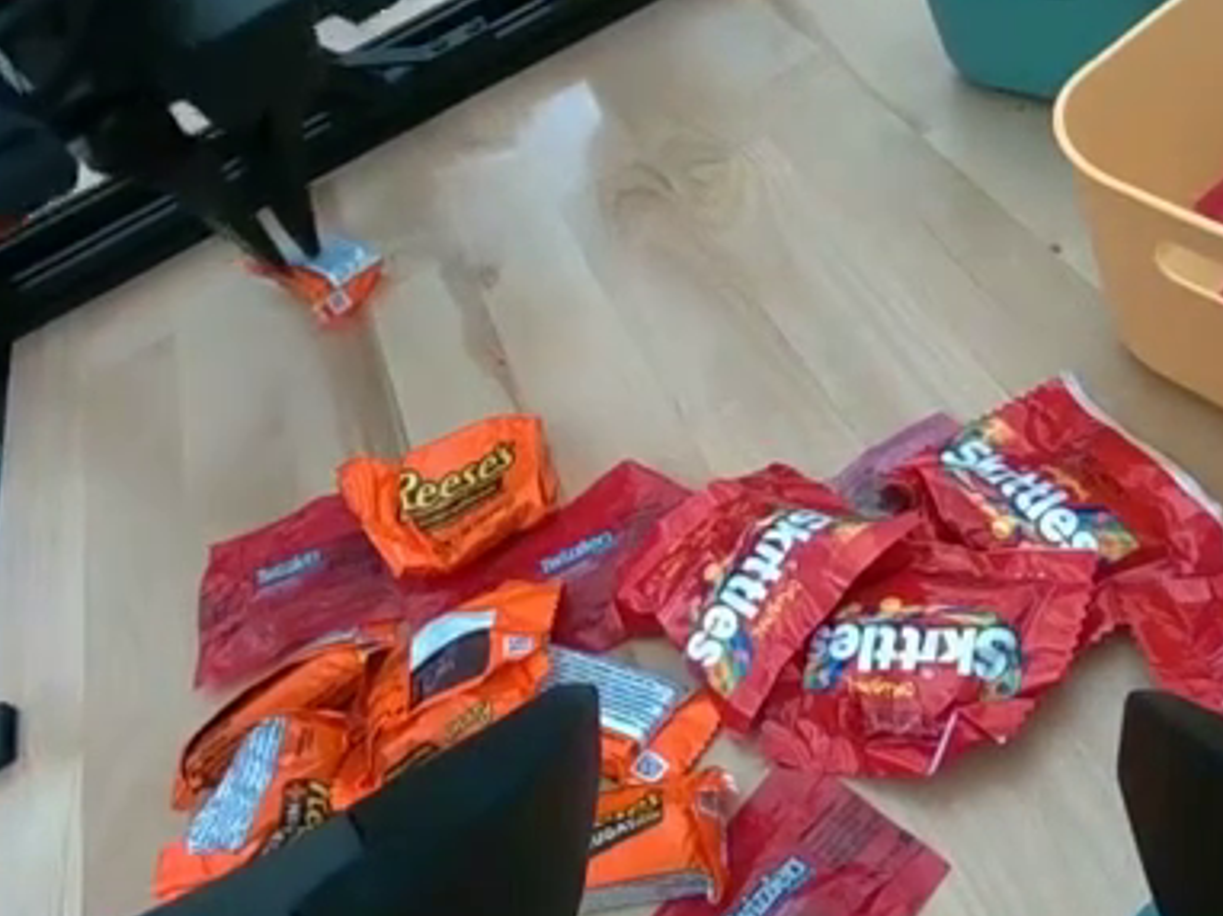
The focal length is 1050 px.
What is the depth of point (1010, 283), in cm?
35.7
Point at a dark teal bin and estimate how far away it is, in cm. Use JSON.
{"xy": [1026, 33], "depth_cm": 37.6}
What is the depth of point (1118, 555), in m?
0.273
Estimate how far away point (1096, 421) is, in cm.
30.7
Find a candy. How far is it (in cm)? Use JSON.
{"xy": [946, 645], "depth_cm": 26.5}
